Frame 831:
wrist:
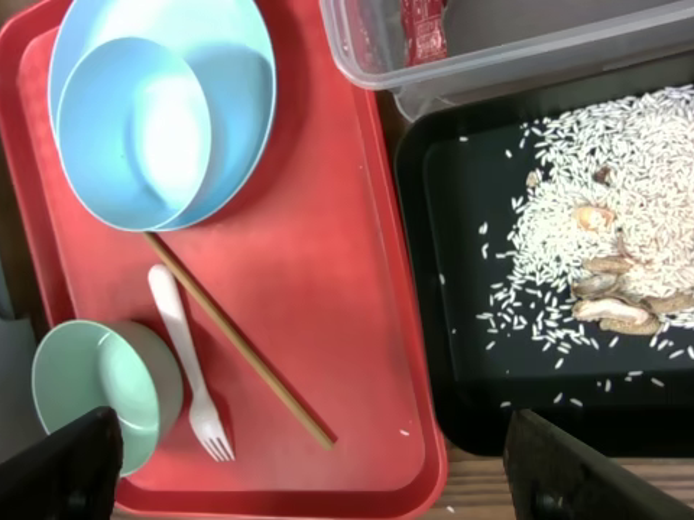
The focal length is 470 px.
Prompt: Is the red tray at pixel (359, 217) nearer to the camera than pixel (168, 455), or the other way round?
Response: Closer: the red tray at pixel (359, 217)

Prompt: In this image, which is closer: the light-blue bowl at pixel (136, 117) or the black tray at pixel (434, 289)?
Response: The black tray sits closer.

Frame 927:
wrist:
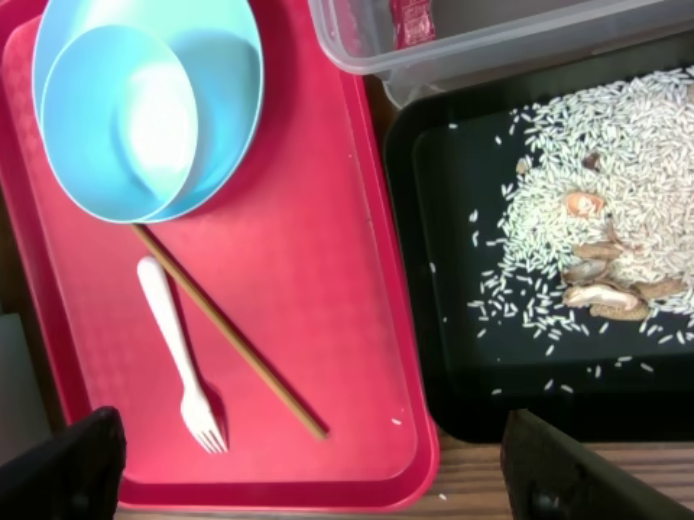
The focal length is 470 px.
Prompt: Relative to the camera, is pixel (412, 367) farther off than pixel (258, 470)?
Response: No.

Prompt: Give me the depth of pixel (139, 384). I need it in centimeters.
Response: The camera is 36.6 cm from pixel (139, 384).

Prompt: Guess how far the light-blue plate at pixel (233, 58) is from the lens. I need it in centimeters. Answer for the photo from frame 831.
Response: Looks like 30.0 cm.

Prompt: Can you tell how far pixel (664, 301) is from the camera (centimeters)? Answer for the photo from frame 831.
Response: I'd estimate 25.7 cm.

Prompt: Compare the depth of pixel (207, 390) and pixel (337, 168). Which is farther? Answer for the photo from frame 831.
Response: Pixel (207, 390), by depth.

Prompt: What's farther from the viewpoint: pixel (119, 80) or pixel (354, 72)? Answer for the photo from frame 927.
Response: That's pixel (119, 80).

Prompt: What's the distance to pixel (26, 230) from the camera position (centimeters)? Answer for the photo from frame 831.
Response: I'd estimate 36.5 cm.

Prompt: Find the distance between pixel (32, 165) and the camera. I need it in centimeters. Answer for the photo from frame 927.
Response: Around 36.2 cm.

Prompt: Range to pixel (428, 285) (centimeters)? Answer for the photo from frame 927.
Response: The depth is 29.0 cm.

